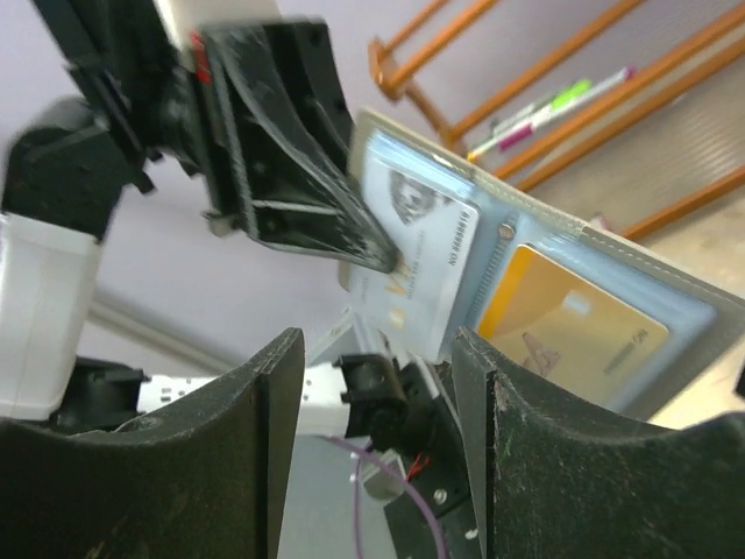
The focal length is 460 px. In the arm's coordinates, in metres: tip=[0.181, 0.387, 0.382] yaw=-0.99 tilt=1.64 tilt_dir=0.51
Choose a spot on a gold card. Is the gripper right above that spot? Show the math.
Gold card: at (569, 332)
Where the gripper would land: (689, 558)
Error right in the picture ≈ 0.045 m (as if seen from straight overhead; perspective puts the point's pixel left of the landing spot)
Error up in the picture ≈ 0.009 m
Picture right, in the arm's axes = (cos(yaw), sin(yaw)) = (cos(-0.99), sin(-0.99)) = (0.549, -0.836)
Picture up, in the arm's axes = (-sin(yaw), cos(yaw)) = (0.836, 0.549)
Move = error right × picture right + error up × picture up = 0.045 × (0.549, -0.836) + 0.009 × (0.836, 0.549) = (0.032, -0.033) m
Target = tip + move = (0.181, 0.387) + (0.032, -0.033) = (0.213, 0.354) m
Length of the move = √(0.032² + (-0.033)²) = 0.046 m
Lined up (within 0.02 m)? 0.046 ≥ 0.02, so no
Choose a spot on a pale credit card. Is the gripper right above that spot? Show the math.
Pale credit card: at (425, 240)
Where the gripper would land: (689, 558)
Error right in the picture ≈ 0.012 m (as if seen from straight overhead; perspective puts the point's pixel left of the landing spot)
Error up in the picture ≈ 0.052 m
Picture right, in the arm's axes = (cos(yaw), sin(yaw)) = (cos(-0.99), sin(-0.99)) = (0.549, -0.836)
Picture up, in the arm's axes = (-sin(yaw), cos(yaw)) = (0.836, 0.549)
Move = error right × picture right + error up × picture up = 0.012 × (0.549, -0.836) + 0.052 × (0.836, 0.549) = (0.050, 0.019) m
Target = tip + move = (0.181, 0.387) + (0.050, 0.019) = (0.231, 0.406) m
Length of the move = √(0.050² + 0.019²) = 0.053 m
Lined up (within 0.02 m)? 0.053 ≥ 0.02, so no
